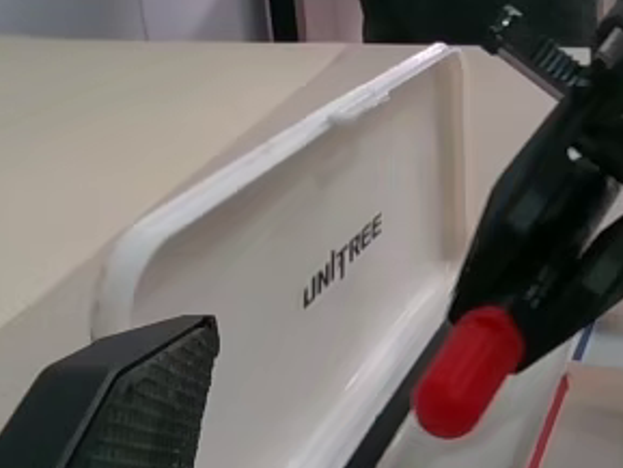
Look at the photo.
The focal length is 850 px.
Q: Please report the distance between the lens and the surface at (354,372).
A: The depth is 27.7 centimetres.
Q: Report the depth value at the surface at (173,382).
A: About 9.0 centimetres.
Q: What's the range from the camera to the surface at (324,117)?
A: Roughly 21.9 centimetres.
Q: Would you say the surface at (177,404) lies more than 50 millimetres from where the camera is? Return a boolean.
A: True
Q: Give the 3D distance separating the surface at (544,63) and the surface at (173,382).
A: 15.6 centimetres
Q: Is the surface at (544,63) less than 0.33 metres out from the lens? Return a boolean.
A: True
